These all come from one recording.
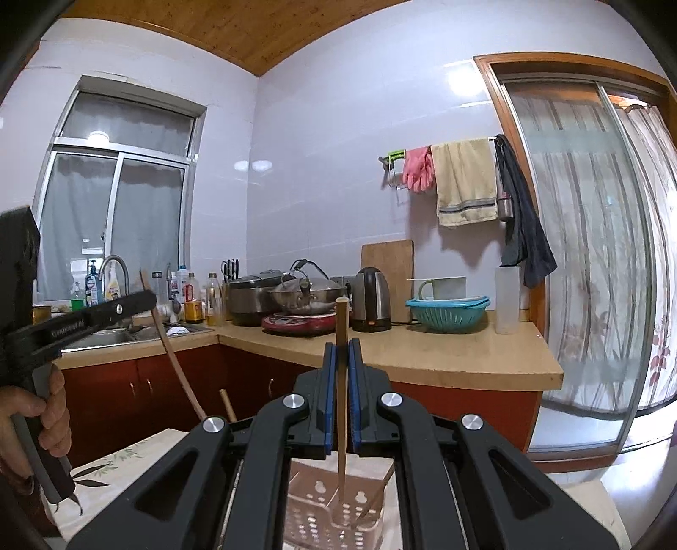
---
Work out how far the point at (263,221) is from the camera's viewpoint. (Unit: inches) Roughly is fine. 66
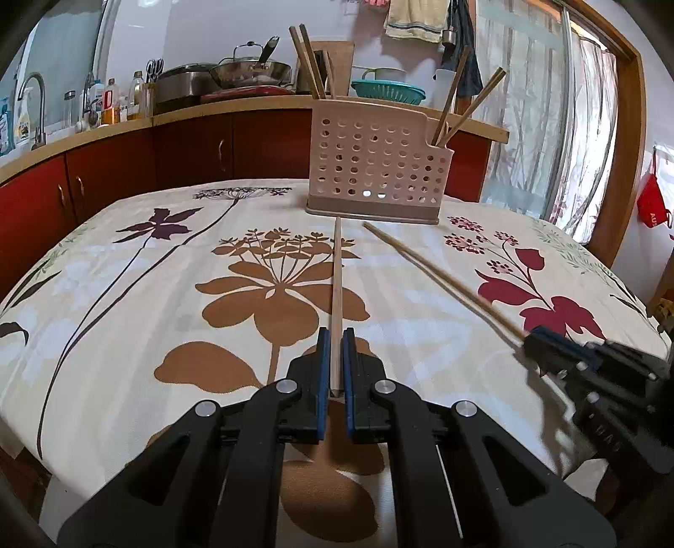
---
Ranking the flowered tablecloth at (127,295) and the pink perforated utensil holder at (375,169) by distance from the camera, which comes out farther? pink perforated utensil holder
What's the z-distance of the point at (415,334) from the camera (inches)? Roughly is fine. 6
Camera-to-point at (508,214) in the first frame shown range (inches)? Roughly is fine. 30
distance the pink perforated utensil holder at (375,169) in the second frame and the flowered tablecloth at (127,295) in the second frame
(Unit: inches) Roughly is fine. 12
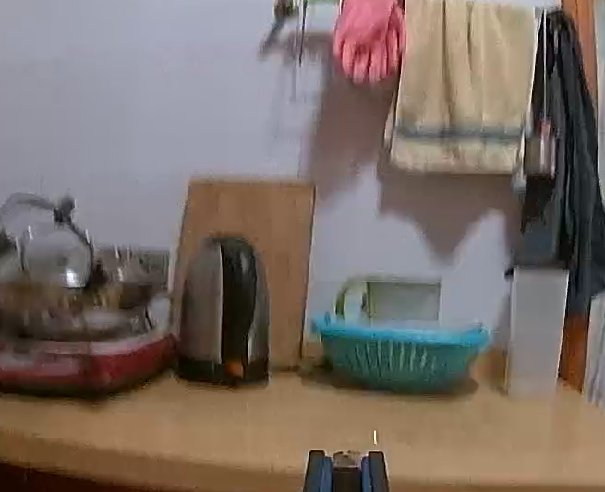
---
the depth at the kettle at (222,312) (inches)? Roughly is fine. 33
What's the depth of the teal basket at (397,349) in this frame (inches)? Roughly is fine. 32
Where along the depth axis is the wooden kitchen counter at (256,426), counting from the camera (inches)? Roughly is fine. 26
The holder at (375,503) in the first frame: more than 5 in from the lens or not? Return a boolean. true
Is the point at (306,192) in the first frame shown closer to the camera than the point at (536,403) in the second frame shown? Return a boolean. false
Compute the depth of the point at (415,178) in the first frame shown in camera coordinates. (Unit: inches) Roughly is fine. 38
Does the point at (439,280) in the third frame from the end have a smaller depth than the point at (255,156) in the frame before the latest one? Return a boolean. false
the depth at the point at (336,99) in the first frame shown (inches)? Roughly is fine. 51
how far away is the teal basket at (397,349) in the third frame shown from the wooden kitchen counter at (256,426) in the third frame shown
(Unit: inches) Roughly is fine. 10
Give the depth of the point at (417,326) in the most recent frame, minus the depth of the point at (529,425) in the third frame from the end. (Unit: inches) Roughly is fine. 18
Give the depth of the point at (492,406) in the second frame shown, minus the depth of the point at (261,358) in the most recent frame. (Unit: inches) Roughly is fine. -30
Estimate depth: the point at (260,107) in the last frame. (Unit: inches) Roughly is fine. 45
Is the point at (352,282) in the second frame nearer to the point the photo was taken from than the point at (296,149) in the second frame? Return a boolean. true
